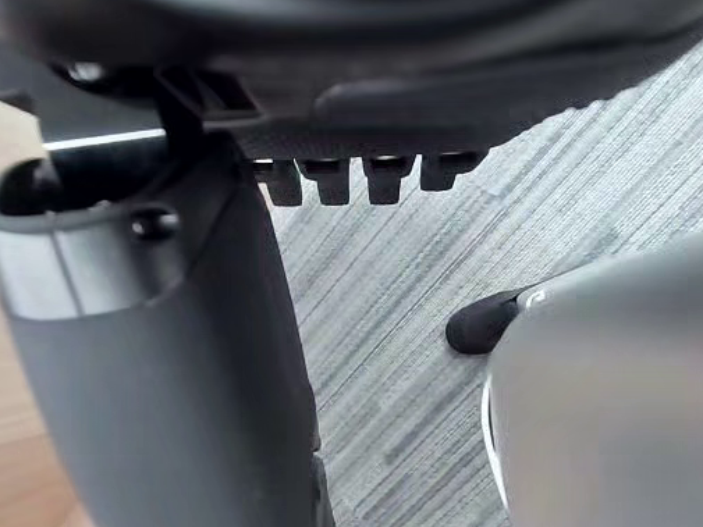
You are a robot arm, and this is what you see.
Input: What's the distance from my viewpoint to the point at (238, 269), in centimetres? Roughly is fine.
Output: 6
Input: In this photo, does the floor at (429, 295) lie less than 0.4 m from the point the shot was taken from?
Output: No
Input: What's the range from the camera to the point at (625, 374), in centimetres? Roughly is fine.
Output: 17
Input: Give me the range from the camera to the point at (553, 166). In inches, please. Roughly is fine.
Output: 23
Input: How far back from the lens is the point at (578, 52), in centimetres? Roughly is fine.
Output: 5
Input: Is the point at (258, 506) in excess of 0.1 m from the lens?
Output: No
